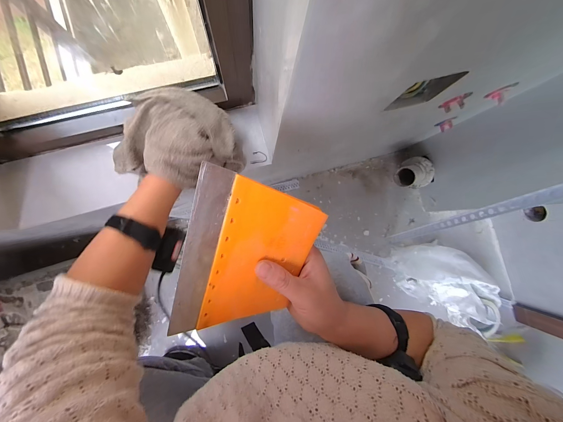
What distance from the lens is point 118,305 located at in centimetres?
26.9

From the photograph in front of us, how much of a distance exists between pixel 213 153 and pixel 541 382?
117.1 centimetres

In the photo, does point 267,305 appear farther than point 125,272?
No

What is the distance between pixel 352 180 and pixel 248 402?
2.149ft

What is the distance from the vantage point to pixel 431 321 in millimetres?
337

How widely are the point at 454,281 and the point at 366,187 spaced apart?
0.375 meters

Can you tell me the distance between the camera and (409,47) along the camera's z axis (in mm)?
672

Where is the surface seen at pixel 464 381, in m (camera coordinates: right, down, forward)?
(0.163, 0.152, 0.213)

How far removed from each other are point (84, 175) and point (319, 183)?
0.580 metres

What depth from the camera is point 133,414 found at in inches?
7.95

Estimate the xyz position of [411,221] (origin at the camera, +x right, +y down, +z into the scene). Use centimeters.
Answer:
(42.7, 3.3, 78.0)

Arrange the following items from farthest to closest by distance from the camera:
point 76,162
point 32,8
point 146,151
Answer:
1. point 32,8
2. point 76,162
3. point 146,151

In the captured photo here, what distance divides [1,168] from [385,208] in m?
0.896

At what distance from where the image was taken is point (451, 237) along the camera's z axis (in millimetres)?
885

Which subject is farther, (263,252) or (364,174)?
(364,174)

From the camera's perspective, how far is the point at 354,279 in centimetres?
35.8

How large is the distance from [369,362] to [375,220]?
0.569m

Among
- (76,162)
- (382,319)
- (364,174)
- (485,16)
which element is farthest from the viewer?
(364,174)

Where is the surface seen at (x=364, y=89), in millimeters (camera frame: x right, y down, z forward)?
(265, -387, 762)

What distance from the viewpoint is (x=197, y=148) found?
0.347 metres

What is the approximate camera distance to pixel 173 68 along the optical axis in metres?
0.469

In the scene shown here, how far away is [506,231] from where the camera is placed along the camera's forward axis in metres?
0.827

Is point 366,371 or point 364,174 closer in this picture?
point 366,371
